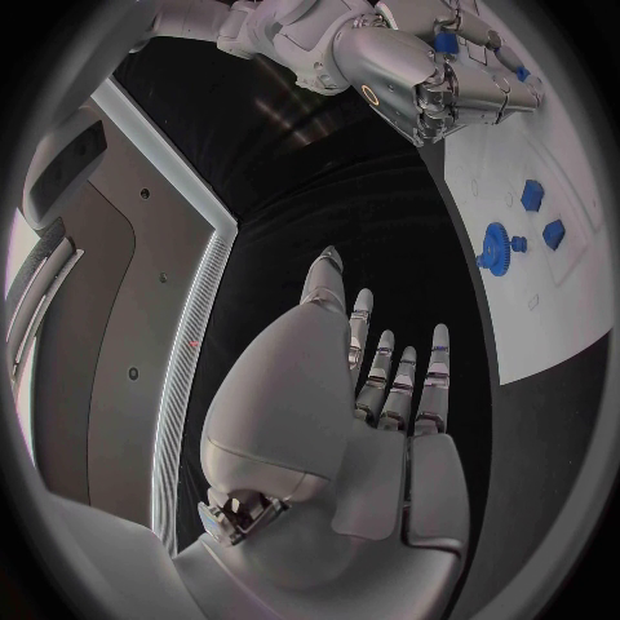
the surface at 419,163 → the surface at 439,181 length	75.5 centimeters
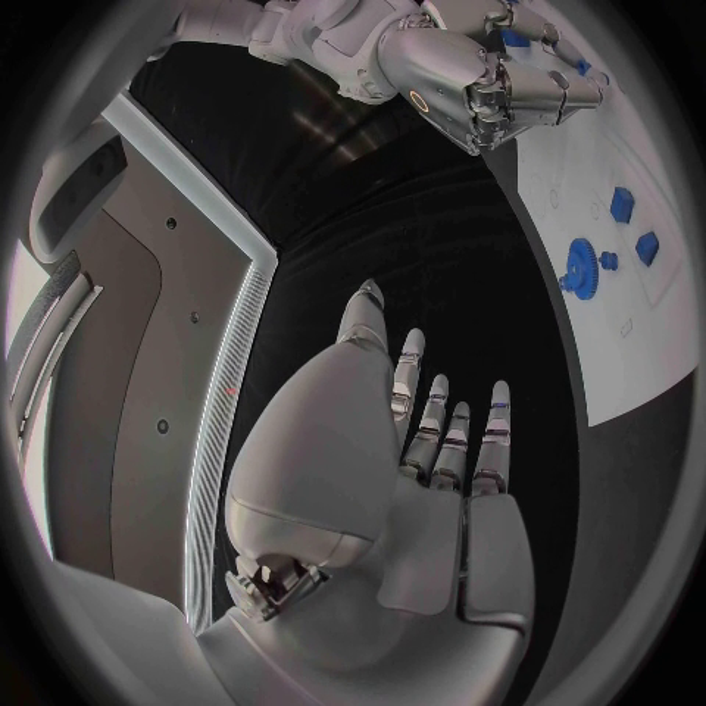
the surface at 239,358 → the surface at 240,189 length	105.2 centimeters
